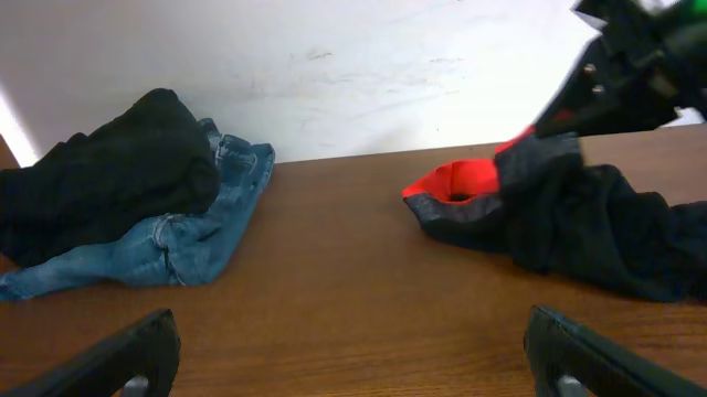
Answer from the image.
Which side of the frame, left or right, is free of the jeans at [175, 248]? right
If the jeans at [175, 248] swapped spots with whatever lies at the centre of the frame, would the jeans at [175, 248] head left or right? right
